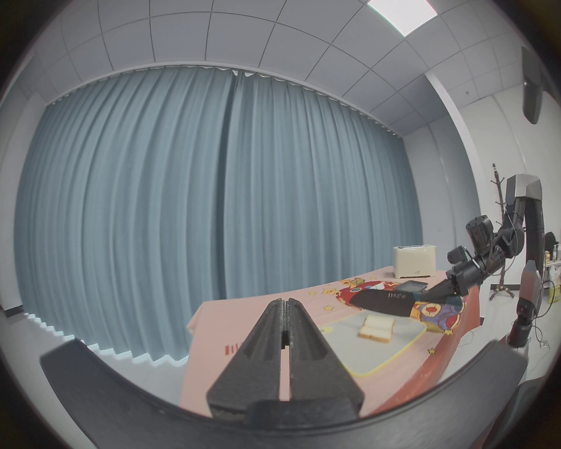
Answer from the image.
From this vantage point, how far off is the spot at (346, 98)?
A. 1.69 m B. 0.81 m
A. 1.69 m
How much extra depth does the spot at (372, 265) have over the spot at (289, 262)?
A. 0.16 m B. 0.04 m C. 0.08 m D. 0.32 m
D. 0.32 m
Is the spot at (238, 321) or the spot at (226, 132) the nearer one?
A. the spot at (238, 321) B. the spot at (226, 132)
A. the spot at (238, 321)
